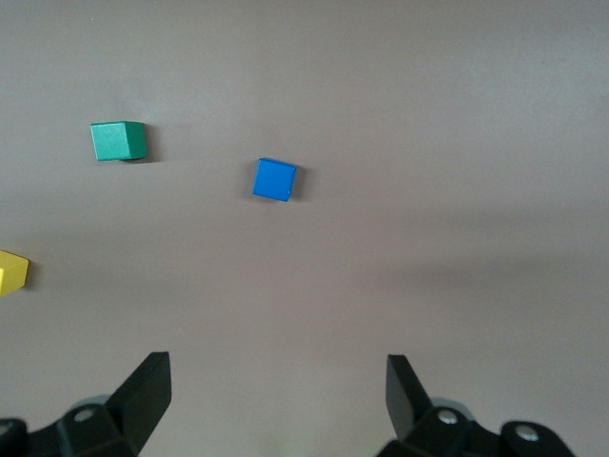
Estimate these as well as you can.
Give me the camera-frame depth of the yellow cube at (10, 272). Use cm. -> About 56.0 cm.
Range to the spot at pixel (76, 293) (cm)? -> About 60.5 cm.
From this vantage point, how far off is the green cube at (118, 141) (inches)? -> About 19.5 in.
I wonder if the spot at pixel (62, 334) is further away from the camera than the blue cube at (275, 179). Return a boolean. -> True
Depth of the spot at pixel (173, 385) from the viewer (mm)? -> About 638 mm.
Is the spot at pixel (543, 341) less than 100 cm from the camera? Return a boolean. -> True
